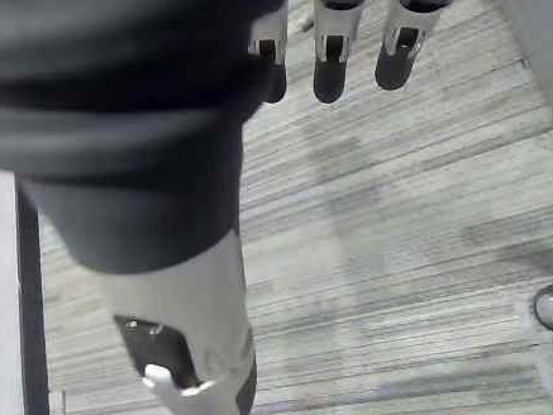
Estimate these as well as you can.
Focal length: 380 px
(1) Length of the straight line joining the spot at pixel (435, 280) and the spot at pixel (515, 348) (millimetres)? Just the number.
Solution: 131
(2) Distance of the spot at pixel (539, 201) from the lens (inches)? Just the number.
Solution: 21.4
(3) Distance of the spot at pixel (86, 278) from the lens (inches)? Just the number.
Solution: 36.0
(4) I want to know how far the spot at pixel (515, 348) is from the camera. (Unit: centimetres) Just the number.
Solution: 53.0
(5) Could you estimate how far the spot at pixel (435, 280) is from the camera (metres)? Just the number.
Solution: 0.584
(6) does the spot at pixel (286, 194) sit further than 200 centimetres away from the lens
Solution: no
